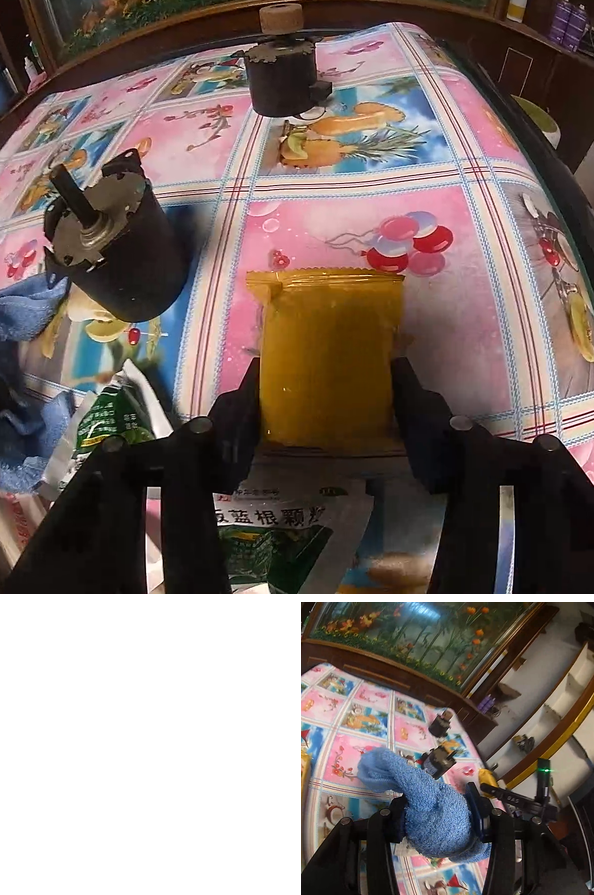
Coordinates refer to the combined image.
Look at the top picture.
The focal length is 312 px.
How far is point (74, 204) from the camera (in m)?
0.087
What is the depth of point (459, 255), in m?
0.144
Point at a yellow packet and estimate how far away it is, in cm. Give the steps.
Location: (328, 357)
Edges: (259, 357), (389, 362)
Span in pixels = sqrt((389 - 259)^2 + (362 - 357)^2) = 130 px
Real span: about 4.4 cm
Distance from the camera = focal length * real span / span in pixels = 312 * 4.4 / 130 = 10.6 cm
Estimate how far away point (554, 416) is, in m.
0.099
